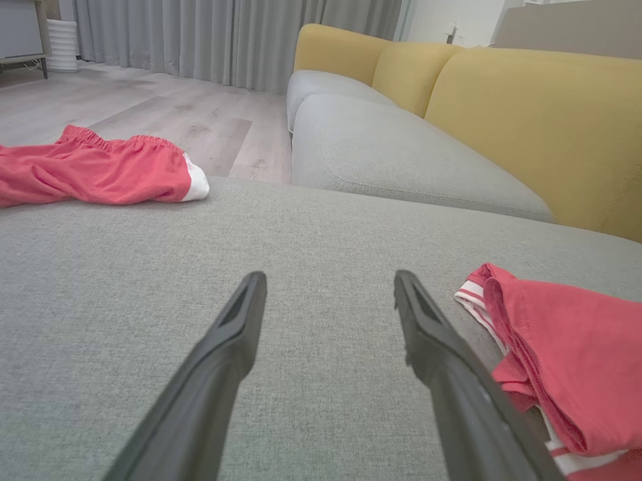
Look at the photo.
* **greater camera distance (point (551, 37), the yellow backrest at pixel (582, 133)):** point (551, 37)
* **depth reading for point (439, 61) (feet):** 5
* **distance camera to point (608, 181) (feet):** 2
